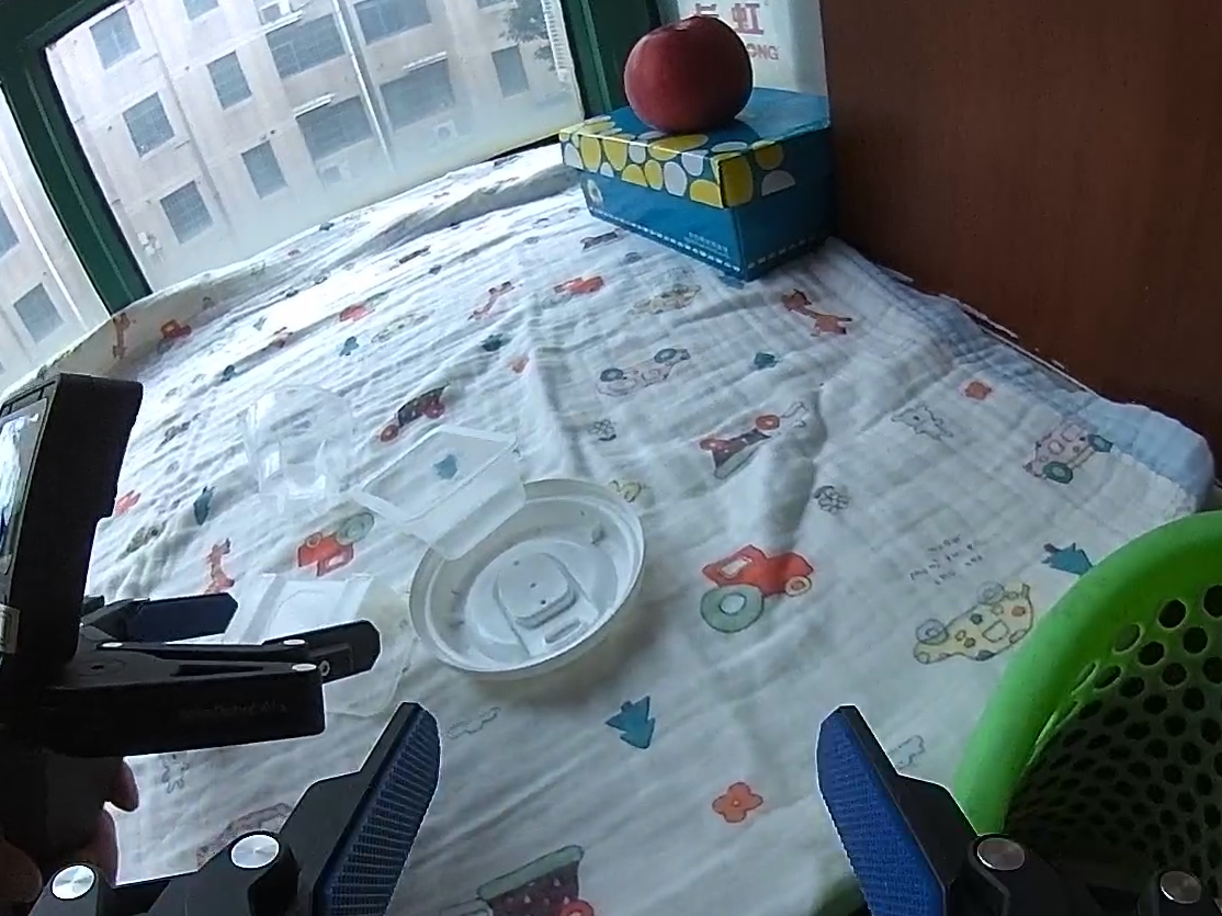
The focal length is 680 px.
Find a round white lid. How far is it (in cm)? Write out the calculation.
Position in the image: (540, 588)
Edge pixels: (433, 651), (633, 513)
Size in the image = sqrt((633 - 433)**2 + (651 - 513)**2) = 243 px
True size ~ 9.6 cm
Distance = focal length * true size / size in the image = 680 * 9.6 / 243 = 26.9 cm
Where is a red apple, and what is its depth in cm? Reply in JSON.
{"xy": [686, 78], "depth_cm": 36.2}
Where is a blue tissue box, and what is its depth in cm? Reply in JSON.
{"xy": [740, 196], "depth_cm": 36.1}
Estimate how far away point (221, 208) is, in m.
0.58
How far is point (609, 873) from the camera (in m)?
0.18
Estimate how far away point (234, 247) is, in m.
0.62
